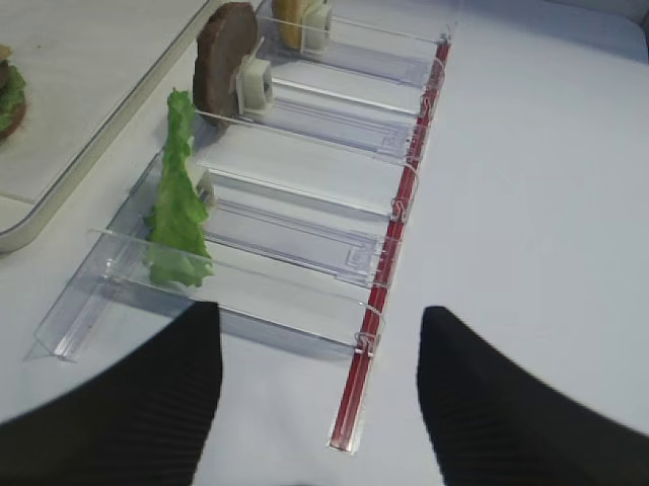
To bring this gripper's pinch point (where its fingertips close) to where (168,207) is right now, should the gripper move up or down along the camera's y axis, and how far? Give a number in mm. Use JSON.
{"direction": "up", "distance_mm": 37}

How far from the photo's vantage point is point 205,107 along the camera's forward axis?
1.135 feet

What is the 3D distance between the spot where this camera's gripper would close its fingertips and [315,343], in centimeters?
18.0

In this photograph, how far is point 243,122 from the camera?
1.330 feet

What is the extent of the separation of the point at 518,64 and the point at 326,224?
0.272 metres

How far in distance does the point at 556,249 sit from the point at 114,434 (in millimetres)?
343

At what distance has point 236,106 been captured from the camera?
39.0 cm

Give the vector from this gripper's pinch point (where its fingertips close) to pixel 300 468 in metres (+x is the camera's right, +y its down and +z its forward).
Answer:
(-0.013, 0.099, 0.134)

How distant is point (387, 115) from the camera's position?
0.424 meters

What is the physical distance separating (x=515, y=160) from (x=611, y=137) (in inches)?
3.76

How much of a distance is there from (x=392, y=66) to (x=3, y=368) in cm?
38.3

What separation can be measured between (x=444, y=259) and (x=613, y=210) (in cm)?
14.4

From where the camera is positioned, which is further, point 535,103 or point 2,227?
point 535,103

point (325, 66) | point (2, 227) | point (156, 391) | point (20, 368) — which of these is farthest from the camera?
point (325, 66)

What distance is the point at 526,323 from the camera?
0.314 m

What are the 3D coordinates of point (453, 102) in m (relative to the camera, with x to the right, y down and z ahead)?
(0.112, -0.111, 0.439)

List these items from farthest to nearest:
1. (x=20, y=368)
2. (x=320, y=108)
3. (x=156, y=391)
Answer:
(x=320, y=108) > (x=20, y=368) > (x=156, y=391)

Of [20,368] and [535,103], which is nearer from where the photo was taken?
[20,368]

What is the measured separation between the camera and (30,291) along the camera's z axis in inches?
12.04

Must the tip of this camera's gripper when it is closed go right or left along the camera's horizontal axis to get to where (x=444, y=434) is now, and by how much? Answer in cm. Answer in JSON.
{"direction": "right", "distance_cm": 2.4}

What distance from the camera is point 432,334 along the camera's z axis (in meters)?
0.108

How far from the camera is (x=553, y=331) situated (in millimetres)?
312

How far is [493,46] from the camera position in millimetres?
495

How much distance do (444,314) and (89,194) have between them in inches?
12.34

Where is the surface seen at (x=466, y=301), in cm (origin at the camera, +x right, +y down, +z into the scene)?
(9.0, 4.8, 32.1)

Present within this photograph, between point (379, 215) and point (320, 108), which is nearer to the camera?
point (379, 215)

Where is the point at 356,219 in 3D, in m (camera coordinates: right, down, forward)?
(0.021, -0.006, 0.355)
